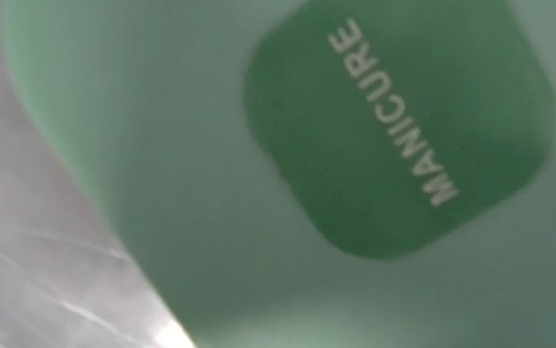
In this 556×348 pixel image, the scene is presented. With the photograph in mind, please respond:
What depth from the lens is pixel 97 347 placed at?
0.410 feet

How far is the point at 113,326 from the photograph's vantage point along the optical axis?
122 millimetres

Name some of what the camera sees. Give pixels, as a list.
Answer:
- mint green rounded-square case (402, 112)

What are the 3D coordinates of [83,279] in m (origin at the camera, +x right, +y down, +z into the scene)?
(-0.054, 0.027, 0.118)

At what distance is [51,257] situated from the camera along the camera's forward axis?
117 mm

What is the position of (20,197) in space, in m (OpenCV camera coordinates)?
(-0.069, 0.006, 0.112)

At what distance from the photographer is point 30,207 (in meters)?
0.11

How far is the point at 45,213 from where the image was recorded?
11.3 centimetres

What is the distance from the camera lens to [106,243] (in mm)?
114

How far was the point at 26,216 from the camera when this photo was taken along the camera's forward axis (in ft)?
0.37

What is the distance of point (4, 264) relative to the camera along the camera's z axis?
0.392 ft
